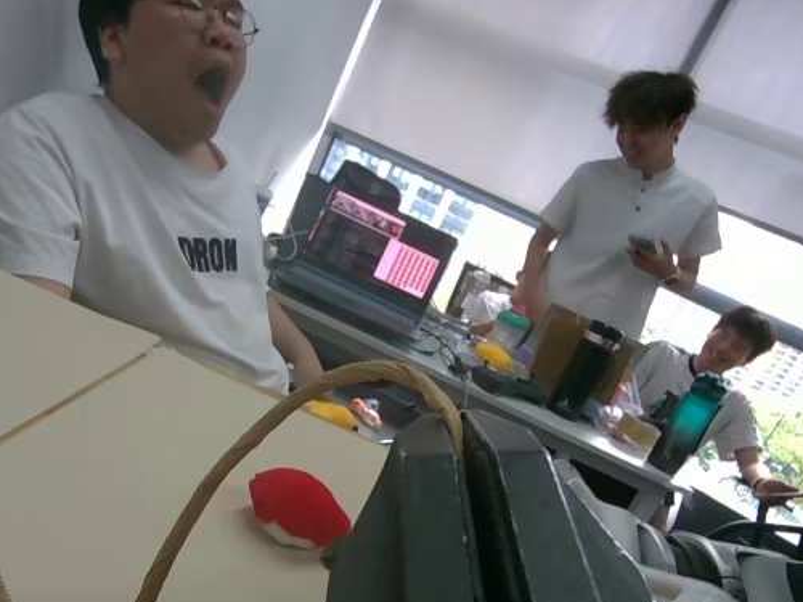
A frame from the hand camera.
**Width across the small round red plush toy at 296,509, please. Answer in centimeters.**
5.5 centimeters.

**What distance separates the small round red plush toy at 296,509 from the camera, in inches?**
17.7 inches.

